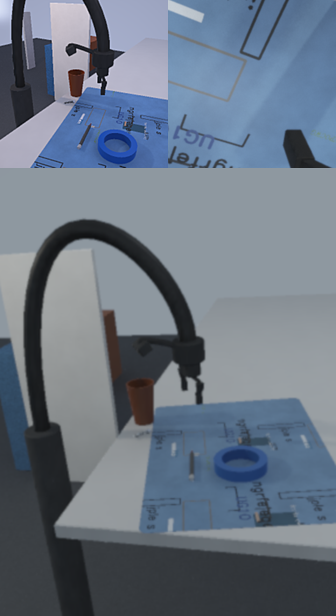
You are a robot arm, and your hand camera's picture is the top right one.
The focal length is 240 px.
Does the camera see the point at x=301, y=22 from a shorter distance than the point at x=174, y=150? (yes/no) Yes
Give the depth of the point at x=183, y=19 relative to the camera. About 21.3 centimetres
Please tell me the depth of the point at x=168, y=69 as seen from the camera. About 23.0 centimetres
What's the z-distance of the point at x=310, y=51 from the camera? About 24.1 centimetres
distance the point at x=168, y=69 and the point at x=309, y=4 About 14.2 centimetres
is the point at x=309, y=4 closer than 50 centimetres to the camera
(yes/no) Yes
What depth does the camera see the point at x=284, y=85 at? About 25.3 centimetres
